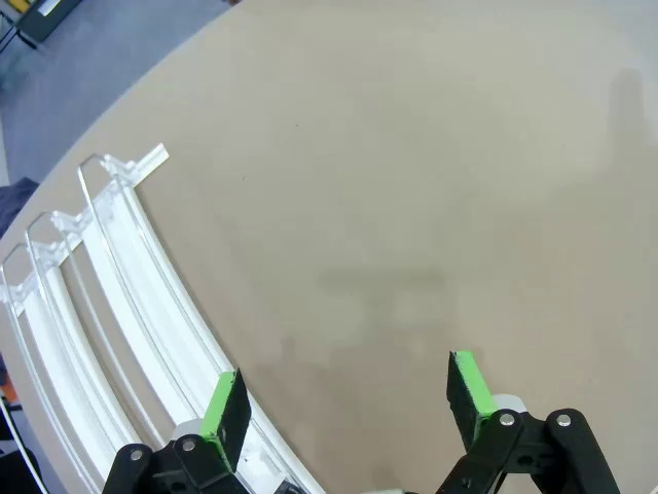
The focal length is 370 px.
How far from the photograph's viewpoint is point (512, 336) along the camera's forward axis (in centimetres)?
22.9

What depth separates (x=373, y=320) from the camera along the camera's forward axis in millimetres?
243

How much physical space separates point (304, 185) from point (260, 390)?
5.83 inches

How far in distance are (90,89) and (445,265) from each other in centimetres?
152.7

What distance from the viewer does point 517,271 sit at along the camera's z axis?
0.233 meters

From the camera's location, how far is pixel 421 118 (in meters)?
0.254

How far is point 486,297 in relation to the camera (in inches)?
9.21

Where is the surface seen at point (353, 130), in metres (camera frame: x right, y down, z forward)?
(0.012, -0.100, 0.260)

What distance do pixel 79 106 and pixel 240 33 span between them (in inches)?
51.33

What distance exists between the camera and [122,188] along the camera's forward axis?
27.3cm

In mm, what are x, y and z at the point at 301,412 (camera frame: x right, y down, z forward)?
(-24, 100, 242)

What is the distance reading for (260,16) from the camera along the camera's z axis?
28.8 cm

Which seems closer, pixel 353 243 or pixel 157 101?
pixel 353 243

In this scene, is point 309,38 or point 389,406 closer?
point 389,406

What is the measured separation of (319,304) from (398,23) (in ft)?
0.793

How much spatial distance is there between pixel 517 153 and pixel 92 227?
35.4 cm

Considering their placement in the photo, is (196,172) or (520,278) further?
(196,172)

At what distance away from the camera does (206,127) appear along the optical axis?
0.913ft

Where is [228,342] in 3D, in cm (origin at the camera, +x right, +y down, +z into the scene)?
(-7.7, 5.4, 25.4)

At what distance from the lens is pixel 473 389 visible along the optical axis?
0.107 meters

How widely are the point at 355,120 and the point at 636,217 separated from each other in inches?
9.25
